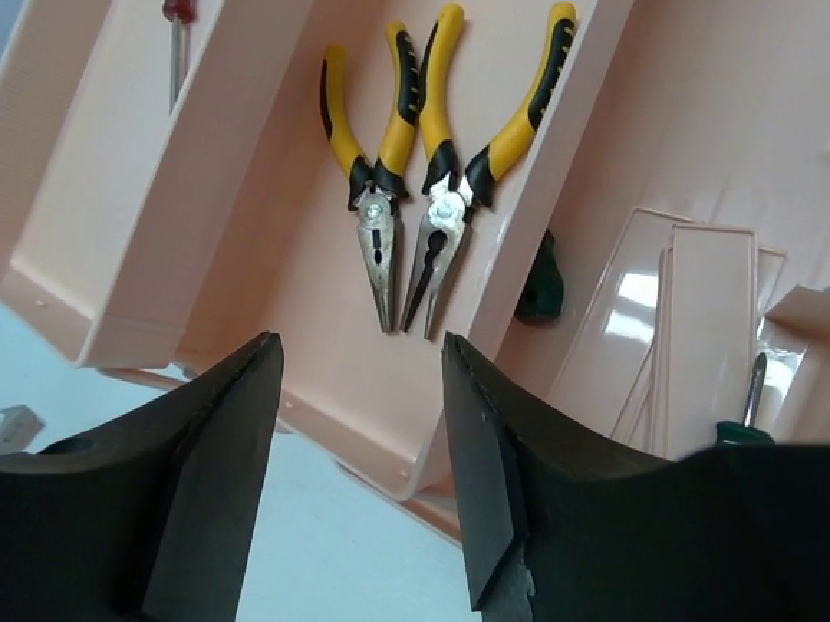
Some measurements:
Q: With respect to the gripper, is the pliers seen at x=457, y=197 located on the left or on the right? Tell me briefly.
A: I'd say right.
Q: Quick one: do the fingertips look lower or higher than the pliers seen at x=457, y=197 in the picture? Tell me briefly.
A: In the picture, the fingertips appear lower than the pliers seen at x=457, y=197.
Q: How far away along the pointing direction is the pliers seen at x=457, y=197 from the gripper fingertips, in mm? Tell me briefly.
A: Roughly 115 mm.
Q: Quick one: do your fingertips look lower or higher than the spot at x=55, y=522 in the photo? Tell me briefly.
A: In the photo, the fingertips appear higher than the spot at x=55, y=522.
